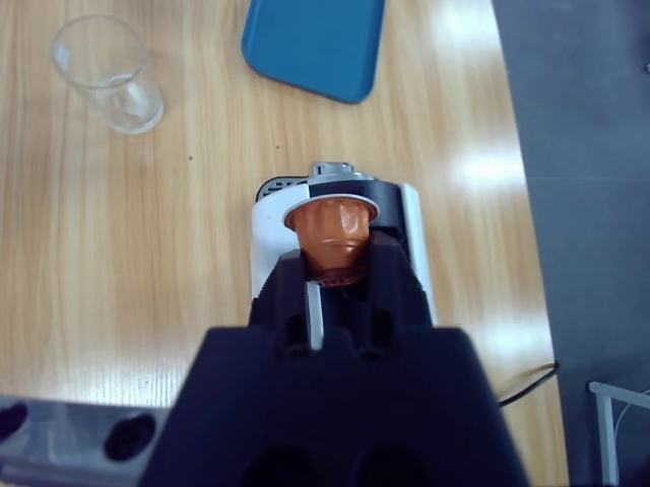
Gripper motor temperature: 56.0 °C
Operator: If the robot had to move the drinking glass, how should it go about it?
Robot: Grip it gently around the sides
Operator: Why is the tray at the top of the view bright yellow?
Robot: The tray is actually blue, not yellow.
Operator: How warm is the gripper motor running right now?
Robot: 56.0 °C
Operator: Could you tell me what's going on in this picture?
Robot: A dark gripper holds an orange capsule over a white and black coffee machine on a wooden table, with an empty glass and a blue tray nearby.
Operator: Camera distance of pixel [439, 153]? Measure in cm. Just the number.
Robot: 42.5
